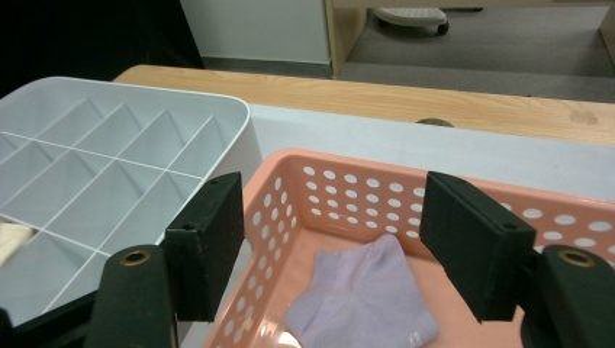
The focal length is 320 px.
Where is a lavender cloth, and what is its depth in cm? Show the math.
Pixel: (360, 308)
Edge pixels: (286, 322), (415, 287)
Span in pixels = √((415 - 286)² + (322 - 287)²) = 134 px
Actual span ≈ 8.4 cm
Distance = focal length × actual span / span in pixels = 320 × 8.4 / 134 = 20.1 cm
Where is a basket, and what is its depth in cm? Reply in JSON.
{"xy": [325, 200], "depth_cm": 23.7}
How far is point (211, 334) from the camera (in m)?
0.18
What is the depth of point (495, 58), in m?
1.40
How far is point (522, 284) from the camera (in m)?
0.07
